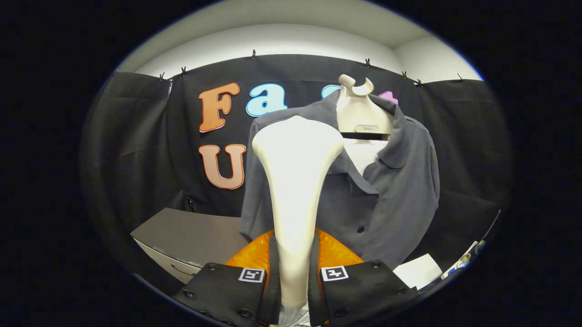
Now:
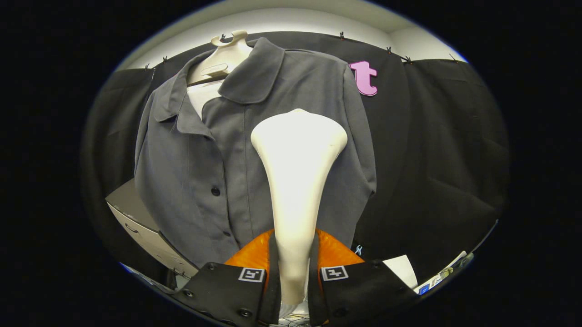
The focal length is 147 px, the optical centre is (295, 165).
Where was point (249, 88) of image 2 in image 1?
[400, 152]
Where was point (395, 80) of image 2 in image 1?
[411, 106]
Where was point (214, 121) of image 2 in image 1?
[380, 177]
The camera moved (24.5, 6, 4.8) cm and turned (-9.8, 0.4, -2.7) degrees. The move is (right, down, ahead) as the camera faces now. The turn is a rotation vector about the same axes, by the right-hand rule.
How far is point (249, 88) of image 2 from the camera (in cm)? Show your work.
Same point in image 1: (400, 152)
Lens distortion: too large to triangulate
Depth by eye ≈ 15.7 cm
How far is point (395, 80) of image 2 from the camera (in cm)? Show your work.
Same point in image 1: (411, 106)
Lens distortion: too large to triangulate
Depth by eye ≈ 64.6 cm
